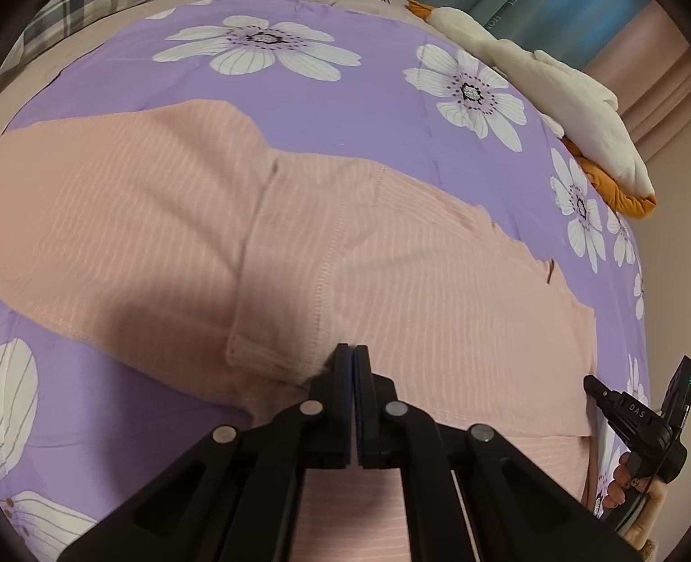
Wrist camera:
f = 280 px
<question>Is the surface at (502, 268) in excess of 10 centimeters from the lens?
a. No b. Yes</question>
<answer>b. Yes</answer>
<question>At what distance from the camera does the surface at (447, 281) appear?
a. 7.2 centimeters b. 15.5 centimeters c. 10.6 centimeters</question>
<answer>b. 15.5 centimeters</answer>
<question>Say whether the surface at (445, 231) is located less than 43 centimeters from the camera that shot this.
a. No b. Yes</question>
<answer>b. Yes</answer>
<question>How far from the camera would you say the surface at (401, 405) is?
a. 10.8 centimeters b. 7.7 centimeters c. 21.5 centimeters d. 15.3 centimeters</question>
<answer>b. 7.7 centimeters</answer>
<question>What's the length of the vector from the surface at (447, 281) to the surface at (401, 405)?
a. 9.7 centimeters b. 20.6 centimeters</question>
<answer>a. 9.7 centimeters</answer>
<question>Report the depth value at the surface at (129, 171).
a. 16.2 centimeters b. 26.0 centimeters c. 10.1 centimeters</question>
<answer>c. 10.1 centimeters</answer>
